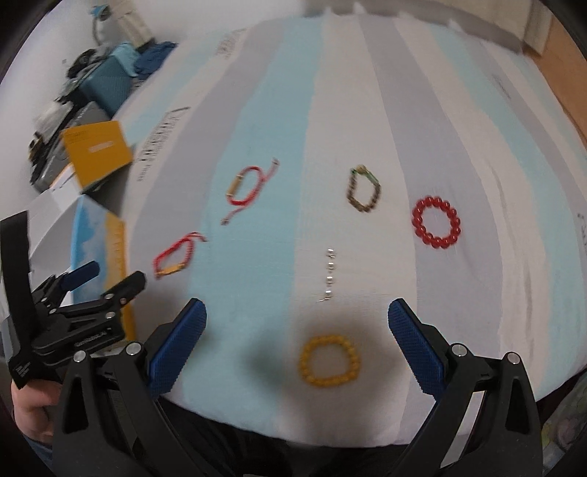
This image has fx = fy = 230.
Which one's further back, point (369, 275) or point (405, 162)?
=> point (405, 162)
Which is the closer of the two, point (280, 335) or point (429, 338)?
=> point (429, 338)
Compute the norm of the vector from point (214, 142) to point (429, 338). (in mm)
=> approx. 447 millimeters
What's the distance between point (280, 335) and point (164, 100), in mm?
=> approx. 763 millimeters
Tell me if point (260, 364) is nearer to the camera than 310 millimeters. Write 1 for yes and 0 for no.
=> 1
